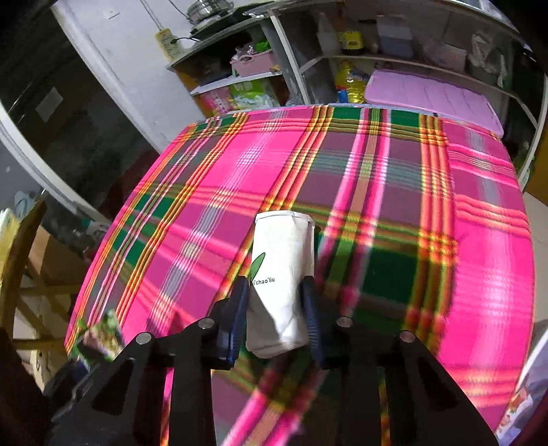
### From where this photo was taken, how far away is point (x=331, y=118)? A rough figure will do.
~237mm

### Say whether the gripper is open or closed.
Partly open, around the white cup

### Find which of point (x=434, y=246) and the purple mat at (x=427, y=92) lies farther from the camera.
The purple mat at (x=427, y=92)

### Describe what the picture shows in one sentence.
A black gripper reaches toward a crumpled white paper cup with a green leaf mark on a pink, green and black plaid tablecloth, with shelves of household items in the background.

